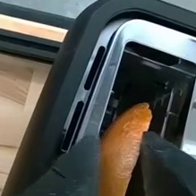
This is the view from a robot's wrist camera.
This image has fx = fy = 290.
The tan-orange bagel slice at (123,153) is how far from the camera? 11.4 cm
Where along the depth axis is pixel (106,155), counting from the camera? 11.6 cm
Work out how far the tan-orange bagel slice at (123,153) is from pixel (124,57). 5.0 cm
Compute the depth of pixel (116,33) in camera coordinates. 14.1 cm
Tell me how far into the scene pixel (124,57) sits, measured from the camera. 14.2 cm
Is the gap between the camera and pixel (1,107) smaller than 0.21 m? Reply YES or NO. NO
